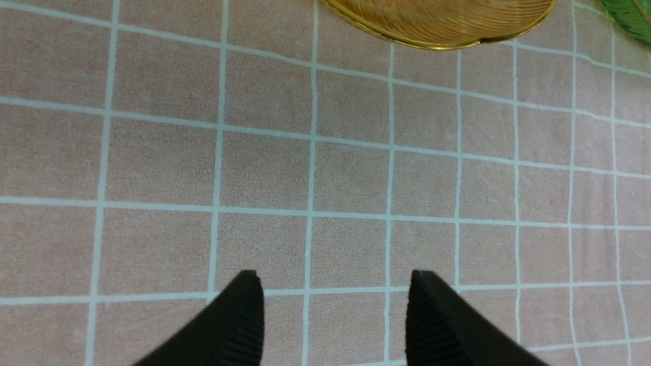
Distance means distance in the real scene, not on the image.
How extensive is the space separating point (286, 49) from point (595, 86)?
243 millimetres

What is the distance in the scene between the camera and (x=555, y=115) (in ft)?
1.041

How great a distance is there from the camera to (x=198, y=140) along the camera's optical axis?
21.3 centimetres

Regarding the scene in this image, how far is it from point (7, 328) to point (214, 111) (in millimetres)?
121

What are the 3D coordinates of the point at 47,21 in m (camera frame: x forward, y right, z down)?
(0.190, -0.116, -0.069)

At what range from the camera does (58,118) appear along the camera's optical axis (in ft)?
0.621

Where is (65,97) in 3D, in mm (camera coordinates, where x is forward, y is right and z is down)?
(191, -108, -38)

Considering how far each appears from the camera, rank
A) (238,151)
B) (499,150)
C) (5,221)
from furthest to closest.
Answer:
(499,150) > (238,151) > (5,221)

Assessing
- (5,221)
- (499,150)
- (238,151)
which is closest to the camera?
(5,221)

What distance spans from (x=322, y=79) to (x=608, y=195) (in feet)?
0.781

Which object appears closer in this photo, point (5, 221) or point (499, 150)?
point (5, 221)

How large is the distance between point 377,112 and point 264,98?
0.065 m

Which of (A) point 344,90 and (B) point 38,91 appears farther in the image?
(A) point 344,90

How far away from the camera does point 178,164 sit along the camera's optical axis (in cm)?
20.8

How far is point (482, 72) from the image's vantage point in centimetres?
29.0

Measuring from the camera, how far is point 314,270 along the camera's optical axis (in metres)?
0.232

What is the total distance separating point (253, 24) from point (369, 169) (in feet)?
0.313

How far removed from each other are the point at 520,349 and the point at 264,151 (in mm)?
166

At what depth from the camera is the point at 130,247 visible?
19.7cm

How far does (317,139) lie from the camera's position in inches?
9.38

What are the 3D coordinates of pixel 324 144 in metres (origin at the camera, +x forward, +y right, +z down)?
(0.240, -0.002, -0.023)

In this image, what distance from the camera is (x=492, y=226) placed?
0.285m

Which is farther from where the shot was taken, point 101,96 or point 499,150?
point 499,150
